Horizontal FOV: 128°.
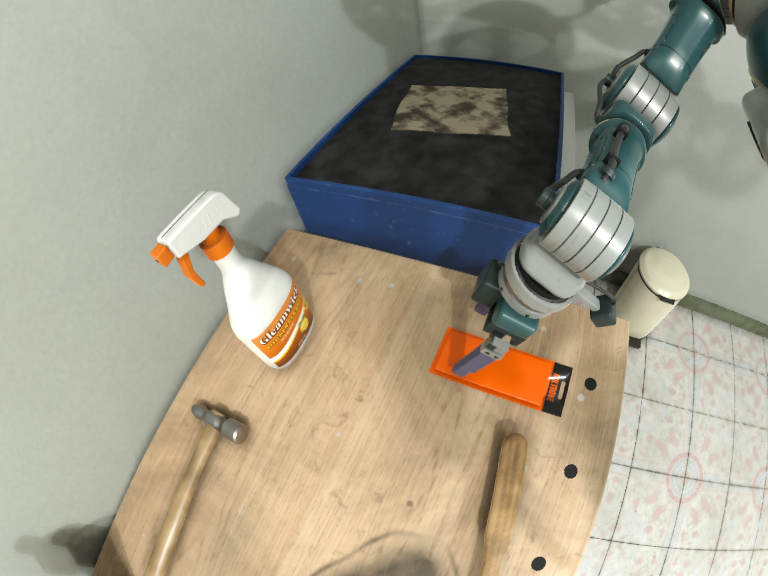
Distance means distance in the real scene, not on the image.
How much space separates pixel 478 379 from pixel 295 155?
1.665 ft

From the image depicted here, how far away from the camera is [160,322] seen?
1.398ft

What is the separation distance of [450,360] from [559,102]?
2.171ft

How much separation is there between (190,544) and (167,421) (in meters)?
0.20

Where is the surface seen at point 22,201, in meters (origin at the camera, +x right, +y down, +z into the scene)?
(-0.370, -0.089, 0.201)

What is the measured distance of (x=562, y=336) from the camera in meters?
0.43

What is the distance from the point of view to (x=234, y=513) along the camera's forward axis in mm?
353

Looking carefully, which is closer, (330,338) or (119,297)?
(119,297)

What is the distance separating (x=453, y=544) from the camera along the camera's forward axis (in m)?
0.31

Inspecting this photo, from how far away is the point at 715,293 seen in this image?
3.606ft

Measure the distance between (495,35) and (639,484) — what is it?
1.67m

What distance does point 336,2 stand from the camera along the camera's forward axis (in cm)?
53.2

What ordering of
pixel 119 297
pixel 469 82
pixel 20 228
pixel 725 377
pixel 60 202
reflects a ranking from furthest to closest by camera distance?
pixel 725 377 > pixel 469 82 > pixel 119 297 > pixel 60 202 > pixel 20 228

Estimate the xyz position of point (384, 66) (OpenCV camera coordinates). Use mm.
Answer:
(1, -597, 791)

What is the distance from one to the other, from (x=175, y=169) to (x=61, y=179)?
16.5 cm

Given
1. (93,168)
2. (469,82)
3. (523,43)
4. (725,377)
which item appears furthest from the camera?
(725,377)

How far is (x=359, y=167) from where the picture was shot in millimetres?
578

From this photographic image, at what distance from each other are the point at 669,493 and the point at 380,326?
141.5 cm

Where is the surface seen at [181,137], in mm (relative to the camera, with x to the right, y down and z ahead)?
(-272, -202, 374)

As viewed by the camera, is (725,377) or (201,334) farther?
(725,377)

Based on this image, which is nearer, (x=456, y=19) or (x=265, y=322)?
(x=265, y=322)

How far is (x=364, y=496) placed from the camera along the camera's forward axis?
1.169 ft

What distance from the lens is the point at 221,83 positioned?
0.40 m
